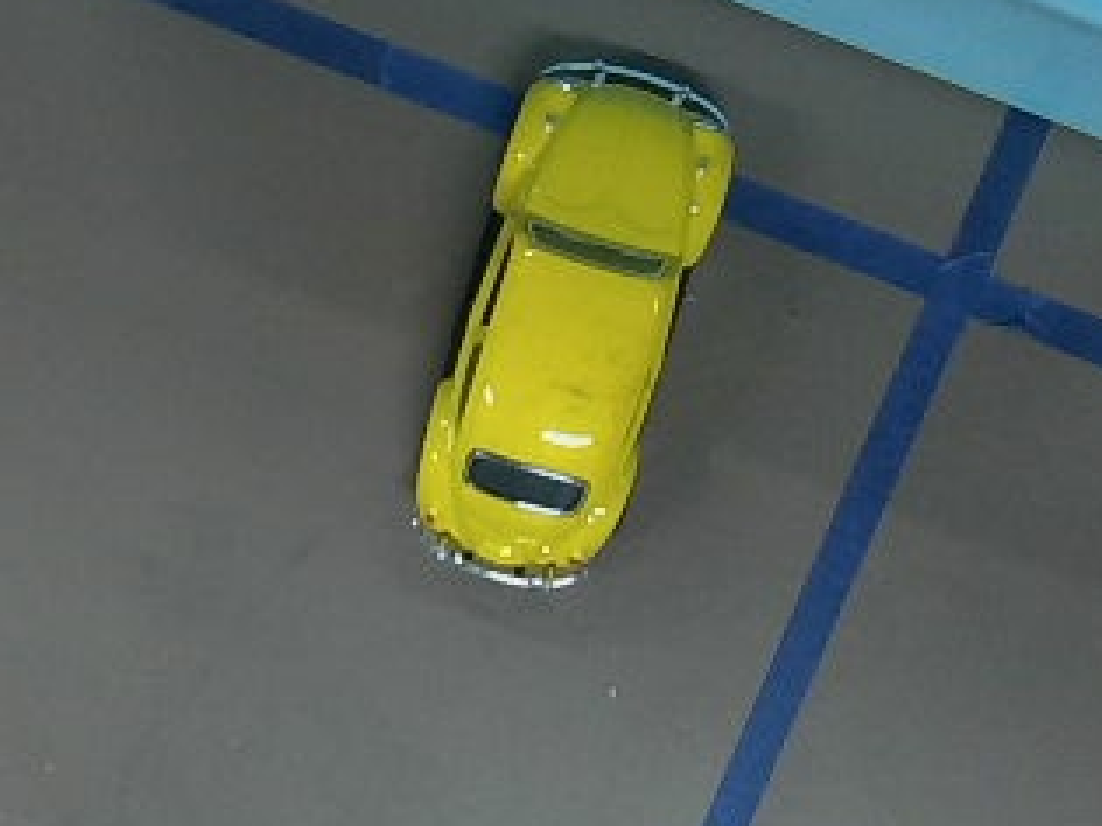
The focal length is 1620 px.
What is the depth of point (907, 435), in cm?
37.0
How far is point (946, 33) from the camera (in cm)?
31.1
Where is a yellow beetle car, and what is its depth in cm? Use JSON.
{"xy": [617, 169], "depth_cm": 33.7}
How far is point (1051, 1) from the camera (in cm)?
26.3
